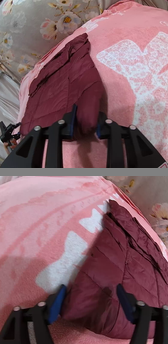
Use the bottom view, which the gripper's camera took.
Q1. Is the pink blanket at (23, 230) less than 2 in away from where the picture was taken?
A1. no

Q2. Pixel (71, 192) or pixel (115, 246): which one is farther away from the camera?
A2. That's pixel (71, 192).

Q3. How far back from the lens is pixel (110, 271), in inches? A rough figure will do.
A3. That's 6 in.

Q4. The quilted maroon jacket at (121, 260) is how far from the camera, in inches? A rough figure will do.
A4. Maybe 7 in.

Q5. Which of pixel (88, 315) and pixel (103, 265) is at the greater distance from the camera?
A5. Pixel (103, 265) lies farther out.

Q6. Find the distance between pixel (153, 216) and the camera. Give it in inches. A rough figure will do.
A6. Roughly 20 in from the viewpoint.

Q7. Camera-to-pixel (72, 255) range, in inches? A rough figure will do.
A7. Pixel (72, 255) sits about 6 in away.

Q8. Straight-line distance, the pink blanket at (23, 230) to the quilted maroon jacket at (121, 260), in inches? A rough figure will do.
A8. Straight line: 8 in.

